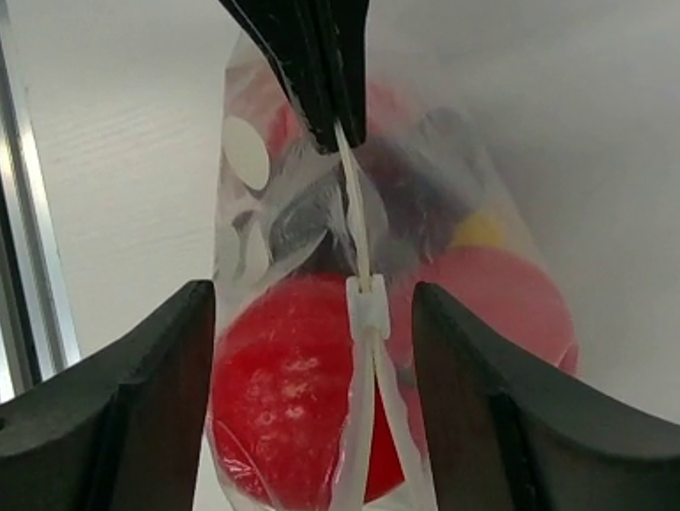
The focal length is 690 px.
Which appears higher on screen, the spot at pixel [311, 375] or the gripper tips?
The gripper tips
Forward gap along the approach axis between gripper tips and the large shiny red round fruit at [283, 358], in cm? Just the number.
1.9
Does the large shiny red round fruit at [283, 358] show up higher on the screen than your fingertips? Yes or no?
No
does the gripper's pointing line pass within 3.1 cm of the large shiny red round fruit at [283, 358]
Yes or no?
No
